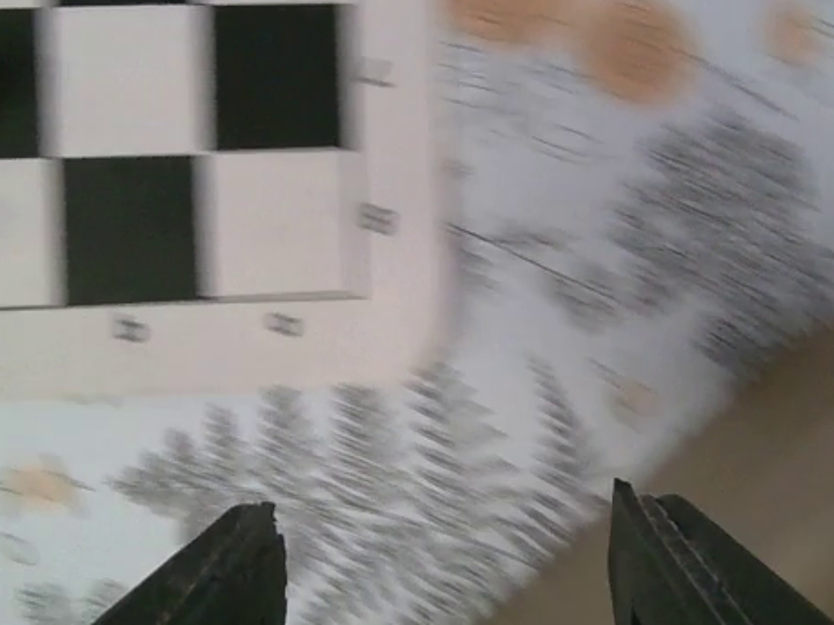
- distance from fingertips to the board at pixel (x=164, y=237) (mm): 128
